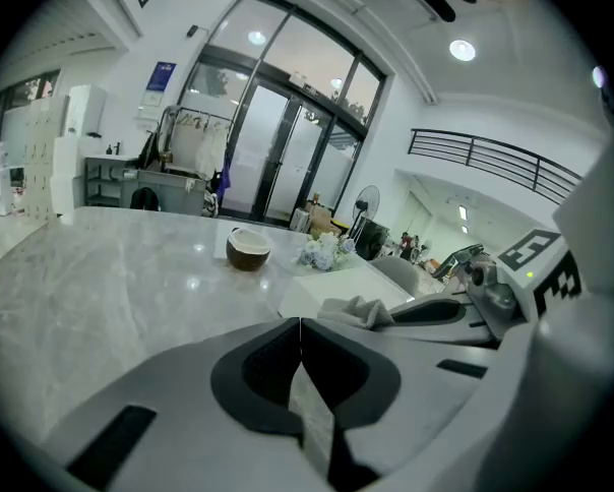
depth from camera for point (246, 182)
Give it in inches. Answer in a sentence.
In this image, the depth of point (246, 182) is roughly 95.9 inches.

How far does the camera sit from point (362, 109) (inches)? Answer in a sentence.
In camera coordinates, point (362, 109) has a depth of 104.3 inches.

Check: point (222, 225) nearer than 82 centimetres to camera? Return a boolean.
true

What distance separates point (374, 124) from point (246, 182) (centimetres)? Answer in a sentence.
In the real scene, point (374, 124) and point (246, 182) are separated by 306.9 centimetres, point to point.

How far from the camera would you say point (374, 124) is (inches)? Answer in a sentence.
Point (374, 124) appears at a camera distance of 108.6 inches.

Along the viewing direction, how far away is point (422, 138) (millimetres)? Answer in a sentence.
The distance from the camera to point (422, 138) is 2955 millimetres.

